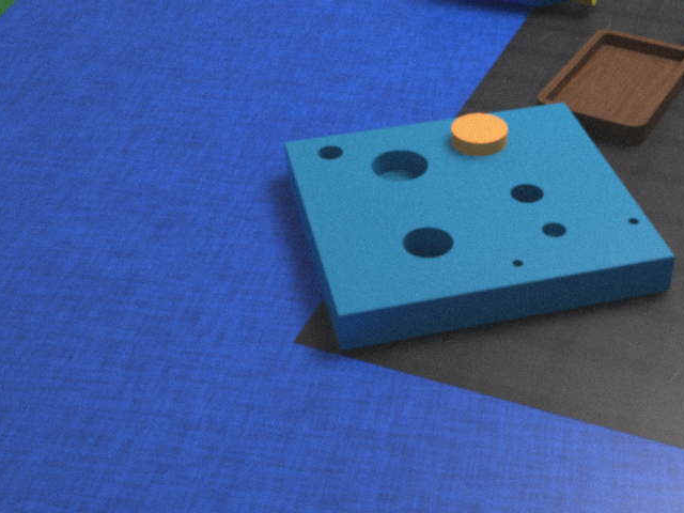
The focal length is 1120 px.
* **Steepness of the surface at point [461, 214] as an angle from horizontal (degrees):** 0
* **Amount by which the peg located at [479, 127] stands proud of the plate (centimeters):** 0.9
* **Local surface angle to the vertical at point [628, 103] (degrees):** 90
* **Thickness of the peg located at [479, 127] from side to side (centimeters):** 3.3
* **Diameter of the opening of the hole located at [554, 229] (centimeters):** 1.3
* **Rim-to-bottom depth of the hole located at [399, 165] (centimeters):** 1.4
